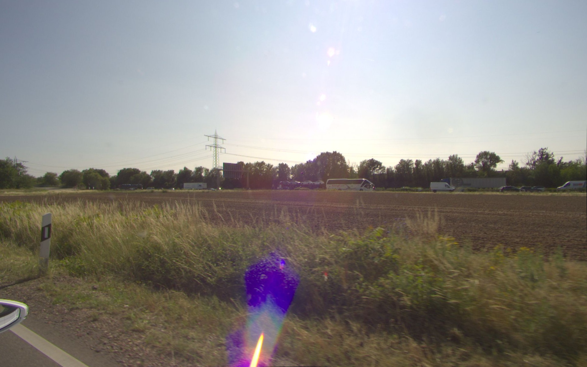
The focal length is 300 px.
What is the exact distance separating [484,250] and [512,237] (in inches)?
112

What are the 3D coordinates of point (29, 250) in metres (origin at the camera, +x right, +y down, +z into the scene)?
(-7.12, 1.59, 8.09)

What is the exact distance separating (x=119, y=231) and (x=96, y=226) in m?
1.17

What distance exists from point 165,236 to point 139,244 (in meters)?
0.61

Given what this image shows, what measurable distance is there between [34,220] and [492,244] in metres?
14.1

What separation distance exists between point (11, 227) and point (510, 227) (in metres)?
18.3

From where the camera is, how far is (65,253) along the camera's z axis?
735 centimetres

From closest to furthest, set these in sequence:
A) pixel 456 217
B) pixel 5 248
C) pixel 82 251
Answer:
pixel 82 251 < pixel 5 248 < pixel 456 217

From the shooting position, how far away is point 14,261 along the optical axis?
6273mm

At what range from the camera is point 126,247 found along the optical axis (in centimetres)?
652

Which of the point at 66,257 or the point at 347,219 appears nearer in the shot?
the point at 66,257

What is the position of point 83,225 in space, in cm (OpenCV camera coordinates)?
(-564, 94, 805)

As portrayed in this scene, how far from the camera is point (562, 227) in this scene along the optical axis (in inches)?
496

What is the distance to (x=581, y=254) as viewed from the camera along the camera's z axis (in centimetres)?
749

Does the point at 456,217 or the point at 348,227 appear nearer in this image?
the point at 348,227

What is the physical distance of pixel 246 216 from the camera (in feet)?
52.3

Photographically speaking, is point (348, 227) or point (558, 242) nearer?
point (558, 242)

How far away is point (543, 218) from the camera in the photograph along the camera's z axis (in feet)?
54.1

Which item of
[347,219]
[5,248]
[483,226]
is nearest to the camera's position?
[5,248]

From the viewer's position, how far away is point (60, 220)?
8.36 meters

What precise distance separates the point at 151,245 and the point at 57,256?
267 centimetres

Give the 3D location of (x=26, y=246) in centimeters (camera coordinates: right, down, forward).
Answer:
(-747, 153, 839)

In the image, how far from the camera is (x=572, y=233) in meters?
10.7
